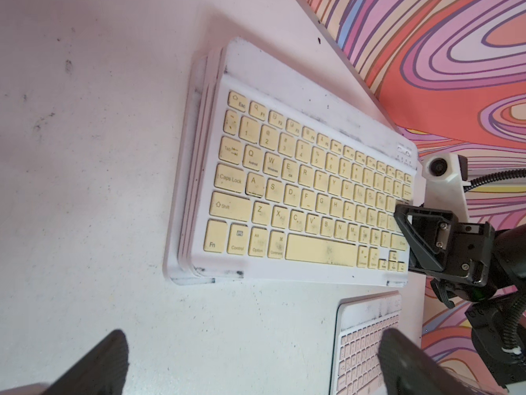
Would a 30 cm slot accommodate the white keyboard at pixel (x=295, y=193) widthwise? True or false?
True

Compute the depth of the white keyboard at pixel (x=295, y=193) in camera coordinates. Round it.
8 in from the camera.

